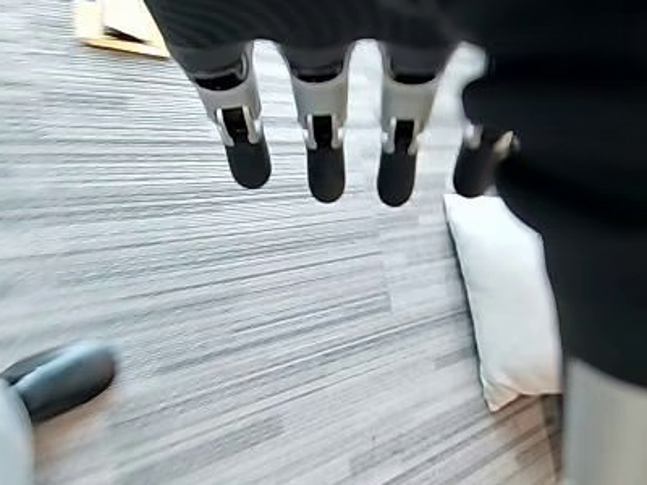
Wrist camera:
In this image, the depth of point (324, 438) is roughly 27.2 inches.
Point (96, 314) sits 23.0 inches from the camera.
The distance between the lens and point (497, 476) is 33.7 inches.
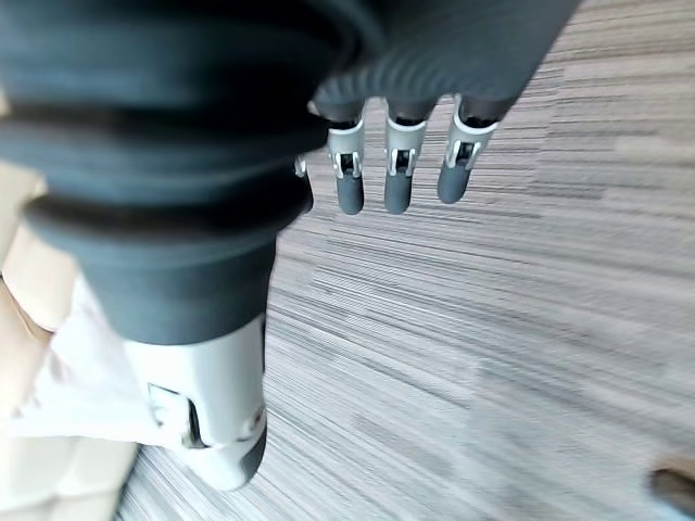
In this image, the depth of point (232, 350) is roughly 3.0 inches.
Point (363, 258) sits 31.2 inches from the camera.
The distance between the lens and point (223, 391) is 3.4 inches.
